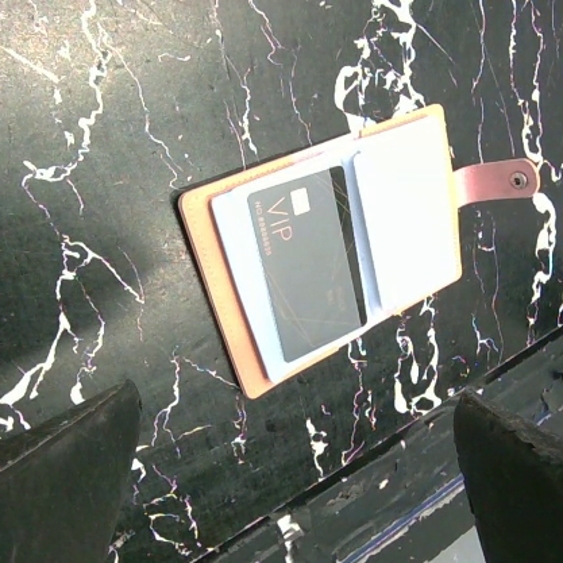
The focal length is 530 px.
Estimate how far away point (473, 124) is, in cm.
30.5
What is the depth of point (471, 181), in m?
0.308
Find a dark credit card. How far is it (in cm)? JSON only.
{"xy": [303, 223], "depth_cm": 24.8}
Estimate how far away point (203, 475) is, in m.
0.266
